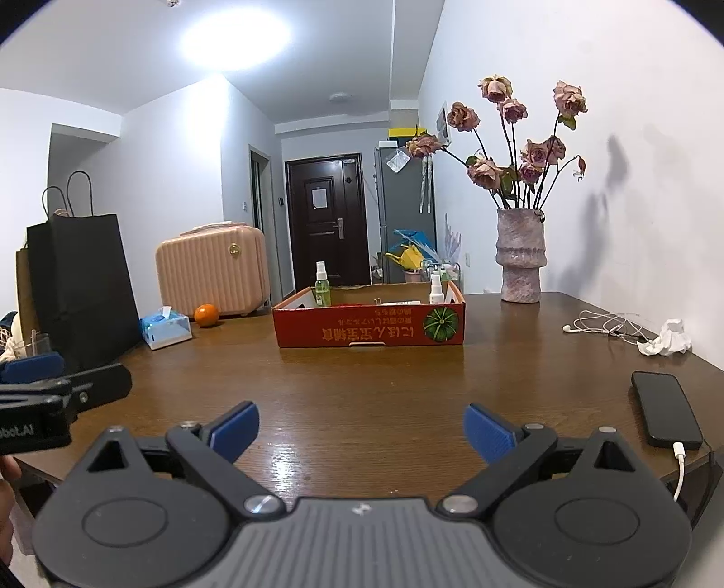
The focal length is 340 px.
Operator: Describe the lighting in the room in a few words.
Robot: Bright, with a glaring ceiling light
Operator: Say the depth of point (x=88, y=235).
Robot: 52.3 cm.
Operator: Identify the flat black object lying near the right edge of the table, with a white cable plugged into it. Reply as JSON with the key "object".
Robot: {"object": "smartphone"}
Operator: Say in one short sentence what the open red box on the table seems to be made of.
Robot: The open red box seems to be made of cardboard.
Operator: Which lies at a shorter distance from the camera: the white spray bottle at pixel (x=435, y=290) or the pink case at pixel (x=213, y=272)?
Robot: The white spray bottle.
